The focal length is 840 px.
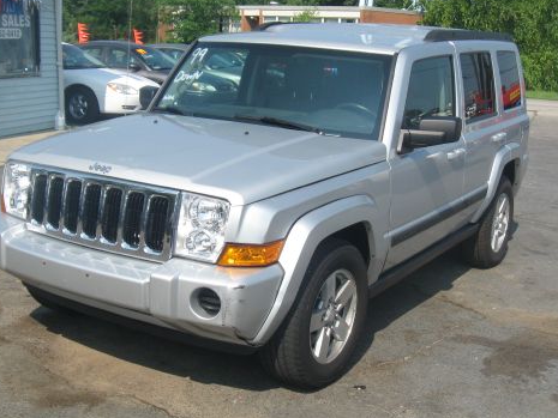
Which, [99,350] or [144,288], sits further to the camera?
[99,350]

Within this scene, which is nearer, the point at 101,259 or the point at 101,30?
the point at 101,259

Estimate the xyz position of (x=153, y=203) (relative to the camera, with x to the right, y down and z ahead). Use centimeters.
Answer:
(-62, -3, 414)

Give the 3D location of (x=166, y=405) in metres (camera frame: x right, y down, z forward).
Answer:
(-0.58, 1.01, 4.32)

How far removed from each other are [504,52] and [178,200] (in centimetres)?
436

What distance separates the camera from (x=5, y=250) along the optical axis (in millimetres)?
4544

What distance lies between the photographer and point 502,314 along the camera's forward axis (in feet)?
20.4

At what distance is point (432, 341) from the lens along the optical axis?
5.54 m

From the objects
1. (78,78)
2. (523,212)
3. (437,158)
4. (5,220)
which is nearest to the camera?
(5,220)

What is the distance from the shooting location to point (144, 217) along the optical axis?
4.14 metres

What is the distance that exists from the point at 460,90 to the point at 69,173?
310 cm

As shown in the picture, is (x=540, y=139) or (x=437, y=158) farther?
(x=540, y=139)

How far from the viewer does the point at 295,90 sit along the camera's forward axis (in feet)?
17.8

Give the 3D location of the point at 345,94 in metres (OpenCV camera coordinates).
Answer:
(0.42, -0.73, 5.28)

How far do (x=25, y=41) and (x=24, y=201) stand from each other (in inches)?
356

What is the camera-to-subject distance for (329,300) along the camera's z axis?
4576mm

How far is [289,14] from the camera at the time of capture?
1947 inches

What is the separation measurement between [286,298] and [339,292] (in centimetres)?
64

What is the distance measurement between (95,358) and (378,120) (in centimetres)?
220

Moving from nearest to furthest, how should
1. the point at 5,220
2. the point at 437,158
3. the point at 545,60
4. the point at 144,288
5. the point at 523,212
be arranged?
the point at 144,288
the point at 5,220
the point at 437,158
the point at 523,212
the point at 545,60

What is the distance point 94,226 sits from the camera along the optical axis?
4340 mm

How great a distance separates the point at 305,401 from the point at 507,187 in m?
3.62

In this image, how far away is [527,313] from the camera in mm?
6259
